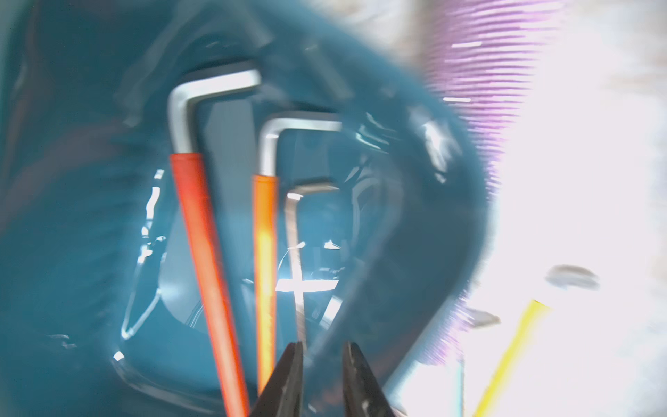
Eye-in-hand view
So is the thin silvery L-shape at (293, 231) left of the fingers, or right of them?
Left
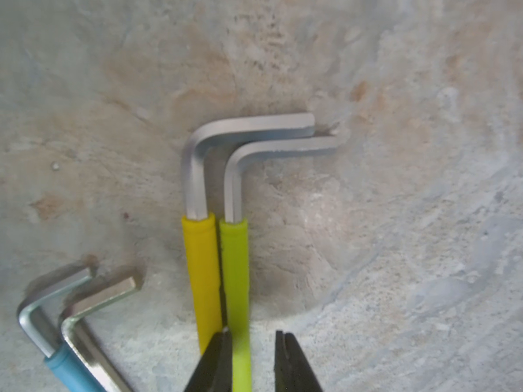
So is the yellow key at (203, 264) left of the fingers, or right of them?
Left
